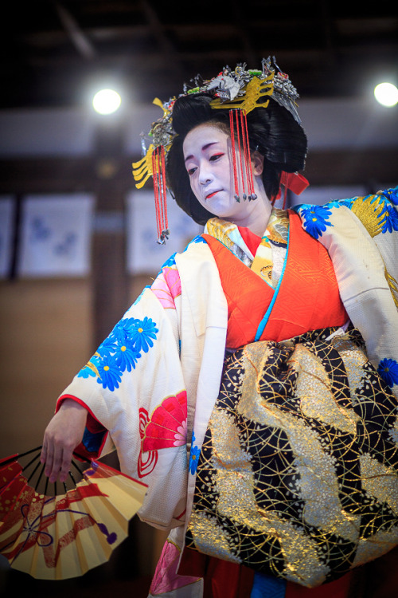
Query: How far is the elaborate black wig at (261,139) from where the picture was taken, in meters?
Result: 1.78 m
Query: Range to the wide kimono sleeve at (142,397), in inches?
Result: 61 in
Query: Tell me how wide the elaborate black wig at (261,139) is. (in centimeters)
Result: 30 cm
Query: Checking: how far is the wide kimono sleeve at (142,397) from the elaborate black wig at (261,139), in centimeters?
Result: 62 cm
